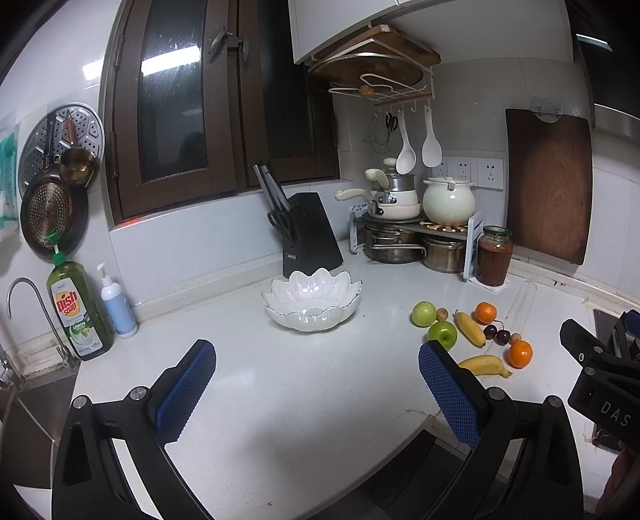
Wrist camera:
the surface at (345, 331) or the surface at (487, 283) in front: the surface at (345, 331)
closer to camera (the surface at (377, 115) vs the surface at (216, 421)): the surface at (216, 421)
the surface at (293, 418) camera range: 27.5 cm
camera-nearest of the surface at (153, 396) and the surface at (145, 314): the surface at (153, 396)
